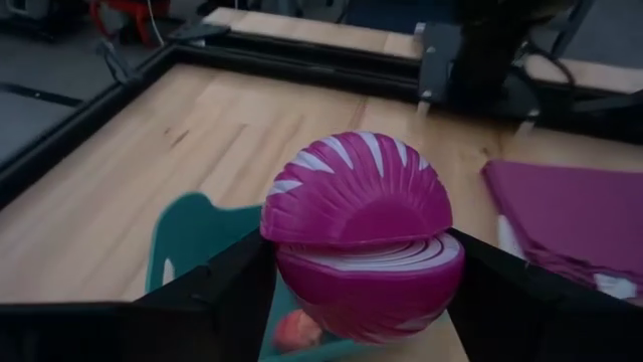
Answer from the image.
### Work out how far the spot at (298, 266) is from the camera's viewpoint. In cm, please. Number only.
8.2

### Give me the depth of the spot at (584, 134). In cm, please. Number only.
34.4

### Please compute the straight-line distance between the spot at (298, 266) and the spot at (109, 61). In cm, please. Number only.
38.5

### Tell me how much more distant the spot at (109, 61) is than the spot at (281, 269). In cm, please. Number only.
26.4

